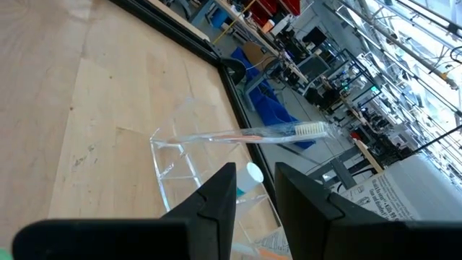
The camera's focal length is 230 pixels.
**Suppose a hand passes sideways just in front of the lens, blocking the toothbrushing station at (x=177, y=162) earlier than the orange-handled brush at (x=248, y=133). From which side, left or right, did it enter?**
Left

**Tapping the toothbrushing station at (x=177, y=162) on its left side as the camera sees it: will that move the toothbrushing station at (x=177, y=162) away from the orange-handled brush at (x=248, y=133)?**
No

